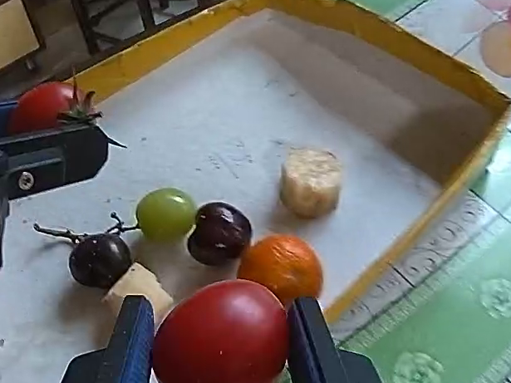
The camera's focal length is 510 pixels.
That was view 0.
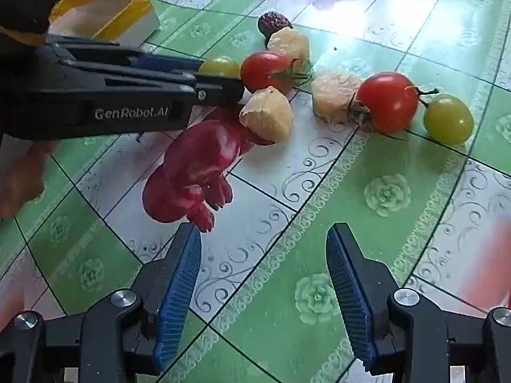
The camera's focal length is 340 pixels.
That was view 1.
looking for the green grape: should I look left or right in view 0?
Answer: left
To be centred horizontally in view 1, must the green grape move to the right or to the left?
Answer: left
